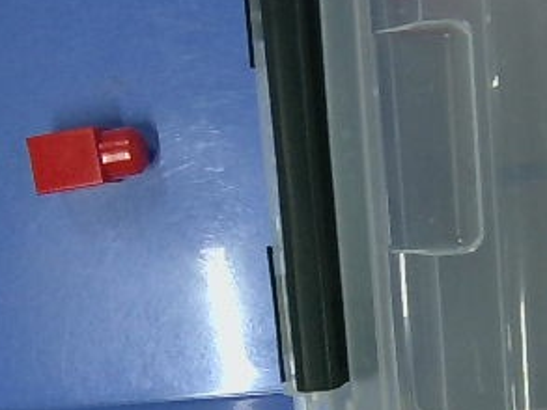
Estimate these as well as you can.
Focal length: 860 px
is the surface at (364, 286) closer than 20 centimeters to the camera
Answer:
No.
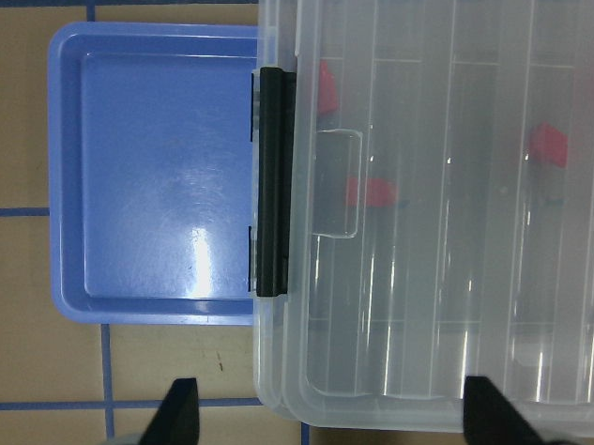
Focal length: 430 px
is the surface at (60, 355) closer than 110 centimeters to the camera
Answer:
Yes.
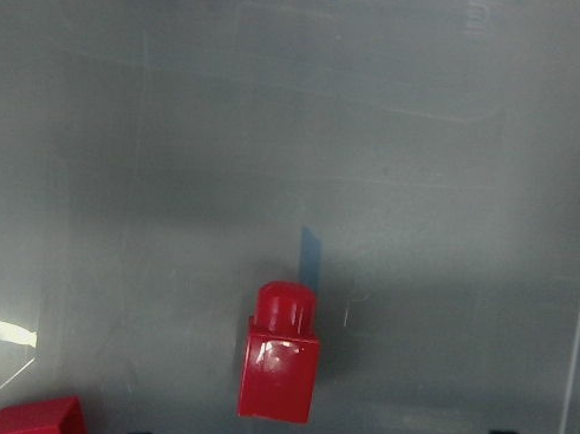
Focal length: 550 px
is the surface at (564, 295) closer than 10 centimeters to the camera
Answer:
No.
